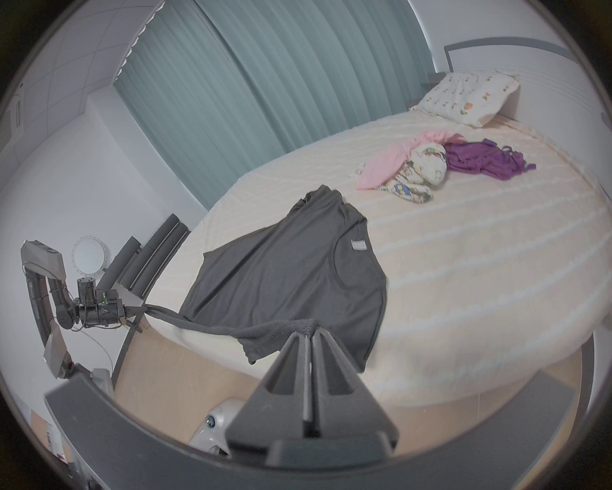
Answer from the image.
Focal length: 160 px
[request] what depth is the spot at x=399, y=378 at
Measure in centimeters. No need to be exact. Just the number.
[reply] 16
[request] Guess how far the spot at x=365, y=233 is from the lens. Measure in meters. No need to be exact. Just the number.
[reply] 0.35
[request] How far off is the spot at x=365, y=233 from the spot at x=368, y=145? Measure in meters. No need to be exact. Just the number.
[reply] 0.58
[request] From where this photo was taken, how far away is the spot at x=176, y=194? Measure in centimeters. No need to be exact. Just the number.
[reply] 202
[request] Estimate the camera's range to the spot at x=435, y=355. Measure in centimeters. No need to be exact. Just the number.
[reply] 15
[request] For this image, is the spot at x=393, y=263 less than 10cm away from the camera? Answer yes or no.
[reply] No
